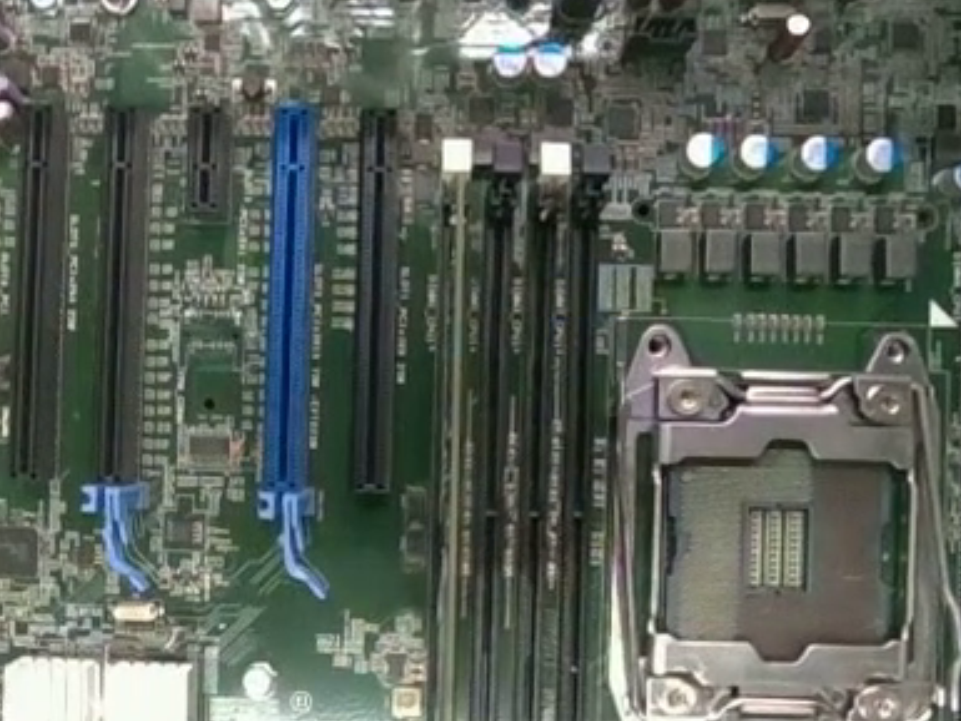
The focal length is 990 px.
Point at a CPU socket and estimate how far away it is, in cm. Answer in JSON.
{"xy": [780, 565], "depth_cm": 23.0}
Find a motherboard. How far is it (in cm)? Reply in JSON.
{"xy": [520, 345], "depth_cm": 23.4}
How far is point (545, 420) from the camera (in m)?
0.23
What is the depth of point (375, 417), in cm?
23.5
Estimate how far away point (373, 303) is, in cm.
23.2
